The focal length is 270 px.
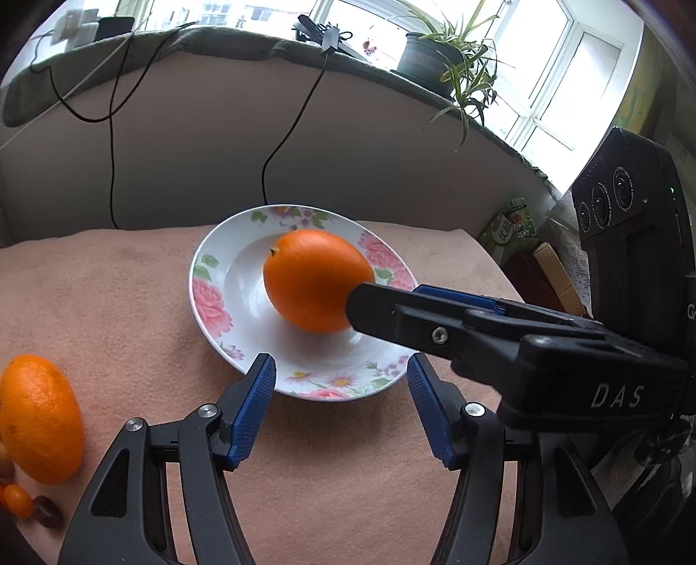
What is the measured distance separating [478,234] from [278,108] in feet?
2.281

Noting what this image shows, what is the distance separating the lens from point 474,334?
0.066m

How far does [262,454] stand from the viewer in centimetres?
12.8

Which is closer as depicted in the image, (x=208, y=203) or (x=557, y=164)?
(x=208, y=203)

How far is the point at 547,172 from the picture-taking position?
1.347 metres

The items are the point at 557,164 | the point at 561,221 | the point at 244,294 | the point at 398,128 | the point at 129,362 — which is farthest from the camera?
the point at 557,164

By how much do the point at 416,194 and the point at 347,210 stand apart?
0.157 m

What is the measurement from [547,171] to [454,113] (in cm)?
165.3

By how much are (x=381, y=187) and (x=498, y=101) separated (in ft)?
5.137

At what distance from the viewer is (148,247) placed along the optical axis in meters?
0.186

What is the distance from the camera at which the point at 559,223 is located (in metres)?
0.859

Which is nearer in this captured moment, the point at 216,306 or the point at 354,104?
the point at 216,306

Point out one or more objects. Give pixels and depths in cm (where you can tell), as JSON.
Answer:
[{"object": "green packet", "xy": [509, 226], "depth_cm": 67.1}, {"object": "peach-pink terry cloth", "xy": [144, 304], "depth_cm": 15.5}, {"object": "potted spider plant", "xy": [439, 51]}]

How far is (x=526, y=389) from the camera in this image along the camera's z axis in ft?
0.142

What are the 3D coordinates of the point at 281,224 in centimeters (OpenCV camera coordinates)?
(-5.5, -5.7, 22.9)

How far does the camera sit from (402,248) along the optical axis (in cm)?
31.5

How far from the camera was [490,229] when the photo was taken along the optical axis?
2.400ft

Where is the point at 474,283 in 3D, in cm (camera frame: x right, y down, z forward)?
(17.5, -0.8, 32.7)
